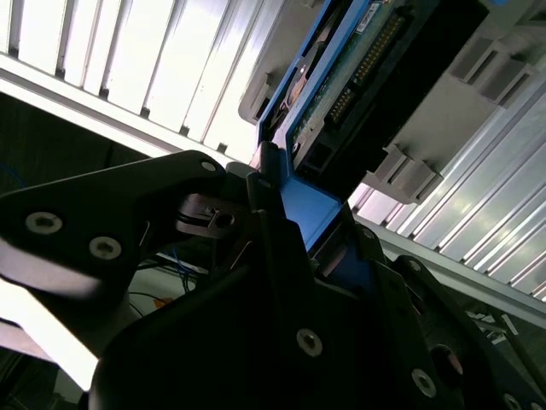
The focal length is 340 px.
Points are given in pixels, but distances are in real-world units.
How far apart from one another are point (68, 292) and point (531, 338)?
229.4 cm

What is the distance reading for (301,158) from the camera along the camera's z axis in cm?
12.9

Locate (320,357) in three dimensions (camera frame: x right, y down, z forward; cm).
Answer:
(0.9, 2.9, 6.4)

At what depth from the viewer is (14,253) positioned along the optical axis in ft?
0.204

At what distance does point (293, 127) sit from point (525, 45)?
0.249 metres

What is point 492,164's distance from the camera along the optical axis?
0.343 metres

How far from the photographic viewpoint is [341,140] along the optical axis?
0.120 m

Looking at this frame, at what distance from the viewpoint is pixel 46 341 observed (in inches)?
2.66

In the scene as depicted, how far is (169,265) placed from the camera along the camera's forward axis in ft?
4.179

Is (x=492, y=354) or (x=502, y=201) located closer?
(x=492, y=354)

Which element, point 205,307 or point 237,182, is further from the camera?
point 237,182

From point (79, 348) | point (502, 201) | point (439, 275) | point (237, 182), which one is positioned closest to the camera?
point (79, 348)

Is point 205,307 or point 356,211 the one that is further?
point 356,211

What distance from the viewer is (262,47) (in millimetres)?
290

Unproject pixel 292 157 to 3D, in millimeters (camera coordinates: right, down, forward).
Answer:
(8, -19, 141)

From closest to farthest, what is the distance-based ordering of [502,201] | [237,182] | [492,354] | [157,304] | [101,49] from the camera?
[492,354], [237,182], [101,49], [502,201], [157,304]

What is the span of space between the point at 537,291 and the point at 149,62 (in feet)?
1.743

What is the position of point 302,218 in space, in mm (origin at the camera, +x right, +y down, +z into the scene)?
(12, 6, 135)

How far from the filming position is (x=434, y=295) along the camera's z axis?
10.8 cm

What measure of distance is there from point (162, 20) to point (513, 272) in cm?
48.0

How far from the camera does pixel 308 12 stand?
26.7 cm

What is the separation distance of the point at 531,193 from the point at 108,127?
444 mm

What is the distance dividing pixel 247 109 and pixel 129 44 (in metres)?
0.116
